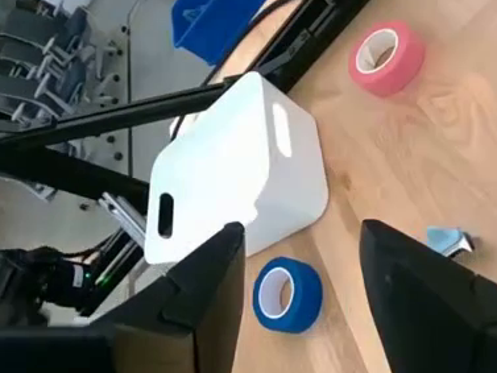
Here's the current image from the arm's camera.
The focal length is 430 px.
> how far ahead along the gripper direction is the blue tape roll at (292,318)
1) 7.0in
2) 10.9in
1
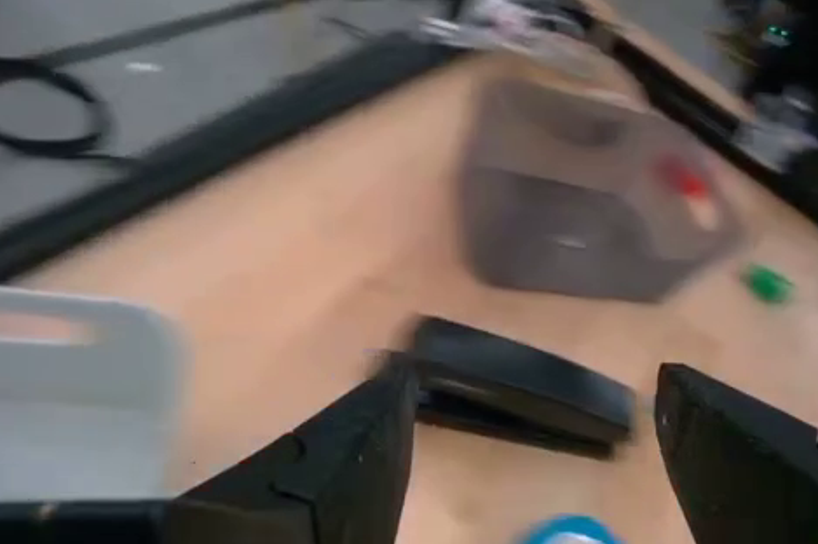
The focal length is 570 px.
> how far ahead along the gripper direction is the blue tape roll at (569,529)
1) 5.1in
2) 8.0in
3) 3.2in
1
